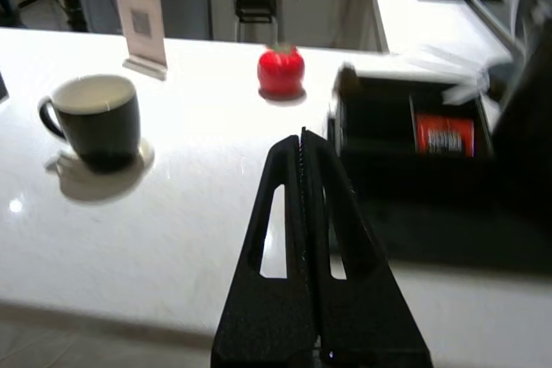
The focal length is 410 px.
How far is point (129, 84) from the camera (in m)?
0.479
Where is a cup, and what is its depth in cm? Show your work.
Pixel: (103, 116)
Opposite edges: (70, 81), (137, 154)
Span in the image = √((137 - 70)² + (154 - 81)²) = 99 px
True span ≈ 11.5 cm
Distance from the camera = focal length × true span / span in the image = 410 × 11.5 / 99 = 47.6 cm
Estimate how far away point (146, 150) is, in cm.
53.4
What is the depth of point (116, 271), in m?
0.386
